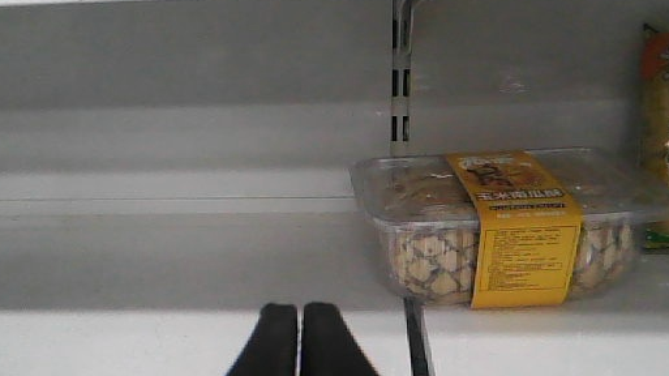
Prompt: how far left-right is the yellow label at column 531, row 217 relative to the hand
In millimetres, please.
Response: Right by 171 mm.

Prompt: Distance, please: fingertips to the snack box at column 415, row 203. In millimetres, please.
Response: 409 mm.

Prompt: How far does the hand have to reach forward to get level with the yellow label at column 531, row 217? In millimetres, please.
Response: 334 mm.

